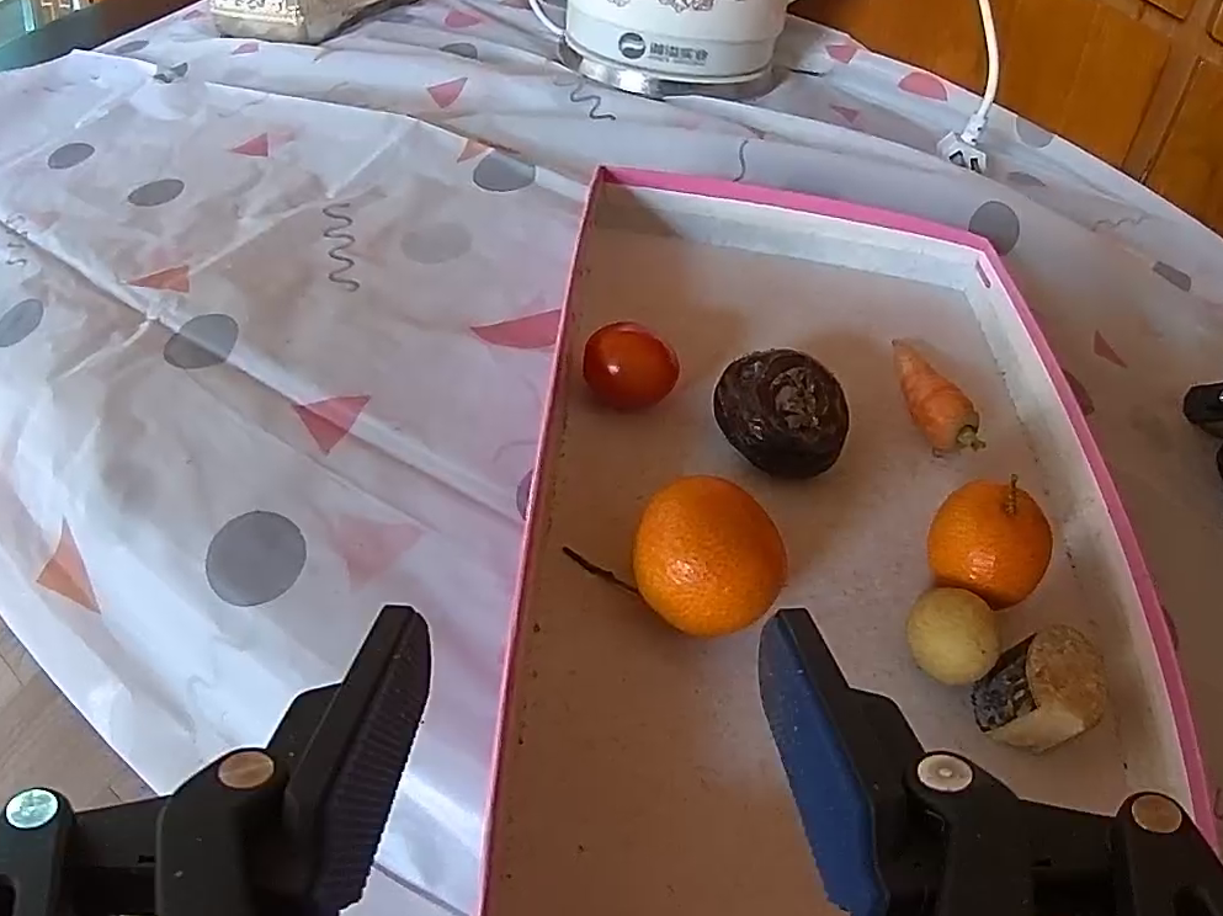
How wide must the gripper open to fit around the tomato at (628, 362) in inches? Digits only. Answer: 1.2
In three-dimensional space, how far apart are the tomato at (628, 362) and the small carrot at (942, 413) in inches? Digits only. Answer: 4.4
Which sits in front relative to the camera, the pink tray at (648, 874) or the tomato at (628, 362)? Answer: pink tray
